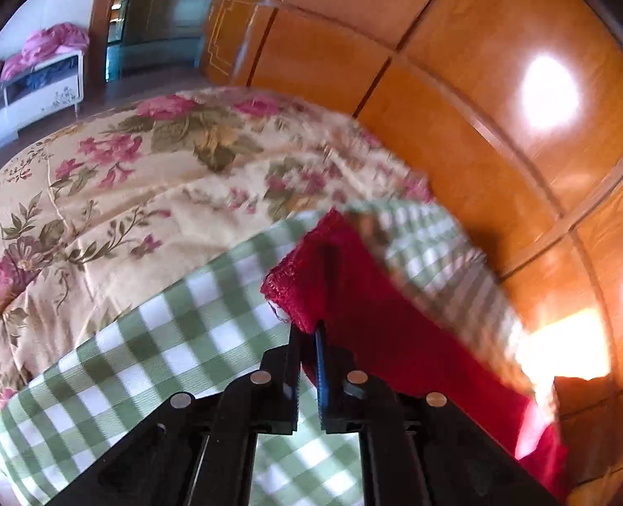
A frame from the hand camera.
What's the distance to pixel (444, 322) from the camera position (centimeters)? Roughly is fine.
20 centimeters
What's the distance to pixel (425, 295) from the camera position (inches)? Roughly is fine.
8 inches
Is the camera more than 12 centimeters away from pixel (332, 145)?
yes
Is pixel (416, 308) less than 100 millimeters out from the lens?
no
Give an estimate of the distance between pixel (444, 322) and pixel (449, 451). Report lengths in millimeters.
172 millimeters
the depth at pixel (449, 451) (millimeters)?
43 millimeters
